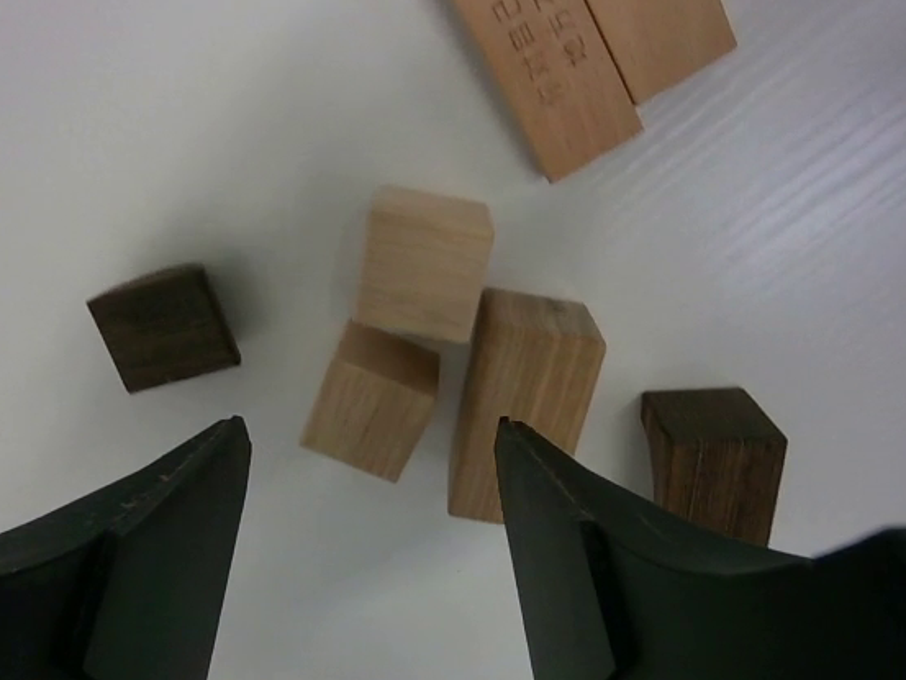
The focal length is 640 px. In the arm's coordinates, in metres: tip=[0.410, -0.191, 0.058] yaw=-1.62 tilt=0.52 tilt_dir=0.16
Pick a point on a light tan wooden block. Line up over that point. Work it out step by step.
Light tan wooden block: pixel (539, 346)
Spot straight below the gripper: (380, 399)
Gap right in the picture ≈ 0.039 m
Gap up in the picture ≈ 0.016 m
Picture right, in the arm's axes = (cos(yaw), sin(yaw)) = (cos(-1.62), sin(-1.62)) = (-0.049, -0.999)
Picture up, in the arm's axes = (-sin(yaw), cos(yaw)) = (0.999, -0.049)
Move = gap right × picture right + gap up × picture up = 0.039 × (-0.049, -0.999) + 0.016 × (0.999, -0.049) = (0.014, -0.040) m
Target = tip + move = (0.410, -0.191) + (0.014, -0.040) = (0.424, -0.231) m
Distance to move = √(0.014² + (-0.040)²) = 0.042 m
Lined up before moving (within 0.02 m)? 0.042 ≥ 0.02, so no
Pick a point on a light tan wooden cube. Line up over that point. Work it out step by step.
Light tan wooden cube: pixel (430, 243)
Spot straight below the gripper: (380, 399)
Gap right in the picture ≈ 0.013 m
Gap up in the picture ≈ 0.042 m
Picture right, in the arm's axes = (cos(yaw), sin(yaw)) = (cos(-1.62), sin(-1.62)) = (-0.049, -0.999)
Picture up, in the arm's axes = (-sin(yaw), cos(yaw)) = (0.999, -0.049)
Move = gap right × picture right + gap up × picture up = 0.013 × (-0.049, -0.999) + 0.042 × (0.999, -0.049) = (0.041, -0.015) m
Target = tip + move = (0.410, -0.191) + (0.041, -0.015) = (0.451, -0.206) m
Distance to move = √(0.041² + (-0.015)²) = 0.044 m
Lined up before moving (within 0.02 m)? 0.044 ≥ 0.02, so no
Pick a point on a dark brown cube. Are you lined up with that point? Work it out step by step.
Dark brown cube: pixel (159, 321)
Spot straight below the gripper: (380, 399)
Gap right in the picture ≈ -0.063 m
Gap up in the picture ≈ 0.016 m
Picture right, in the arm's axes = (cos(yaw), sin(yaw)) = (cos(-1.62), sin(-1.62)) = (-0.049, -0.999)
Picture up, in the arm's axes = (-sin(yaw), cos(yaw)) = (0.999, -0.049)
Move = gap right × picture right + gap up × picture up = -0.063 × (-0.049, -0.999) + 0.016 × (0.999, -0.049) = (0.019, 0.062) m
Target = tip + move = (0.410, -0.191) + (0.019, 0.062) = (0.429, -0.129) m
Distance to move = √(0.019² + 0.062²) = 0.065 m
Lined up (within 0.02 m)? 0.065 ≥ 0.02, so no
